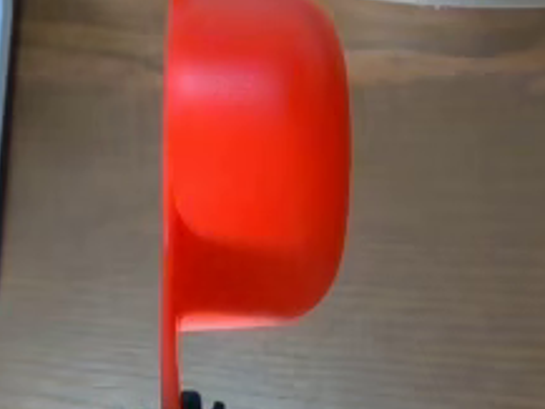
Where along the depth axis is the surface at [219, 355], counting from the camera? About 368 mm.
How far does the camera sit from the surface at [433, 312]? About 358 mm.
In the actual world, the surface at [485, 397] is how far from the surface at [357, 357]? About 54 mm.
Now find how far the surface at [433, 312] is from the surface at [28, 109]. About 212 mm.
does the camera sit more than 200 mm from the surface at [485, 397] Yes.
